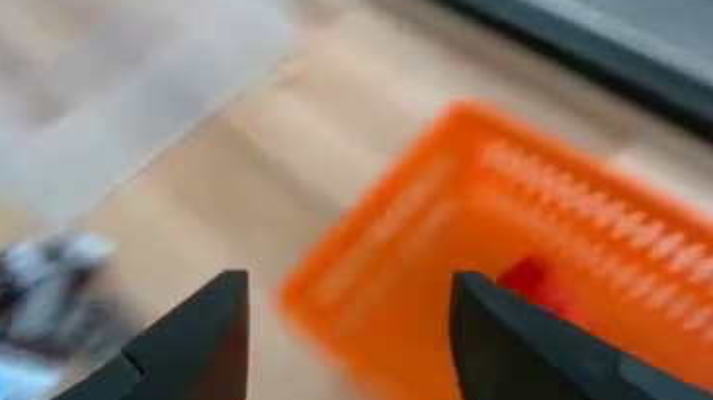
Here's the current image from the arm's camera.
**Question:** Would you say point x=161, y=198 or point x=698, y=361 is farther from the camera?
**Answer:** Point x=161, y=198.

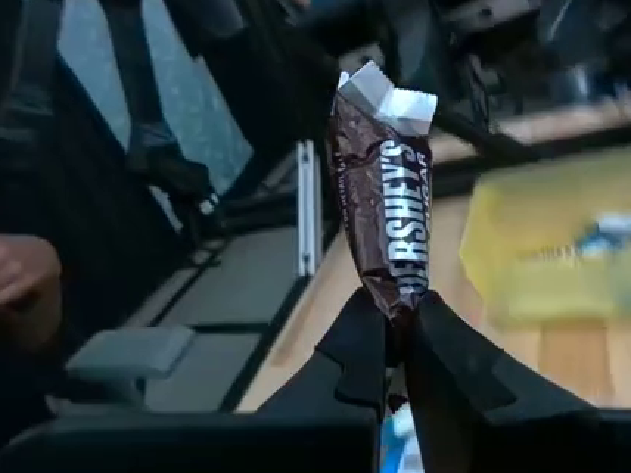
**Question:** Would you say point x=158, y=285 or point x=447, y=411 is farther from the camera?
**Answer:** Point x=158, y=285.

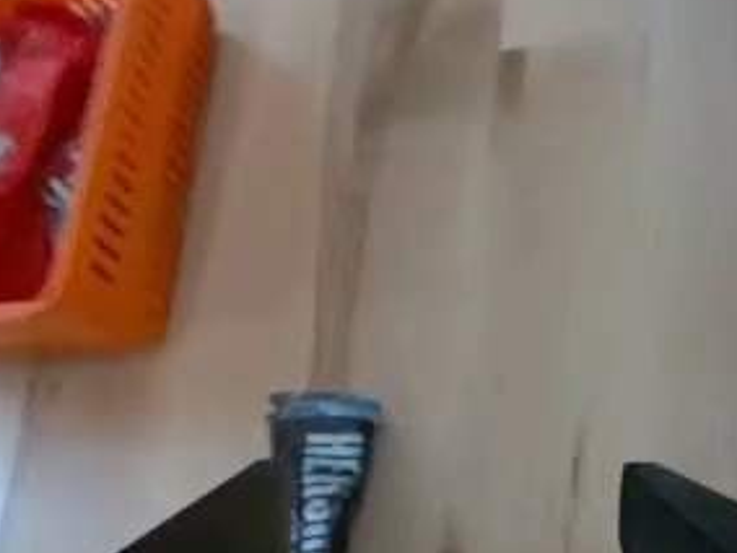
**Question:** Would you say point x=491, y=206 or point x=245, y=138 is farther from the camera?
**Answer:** Point x=245, y=138.

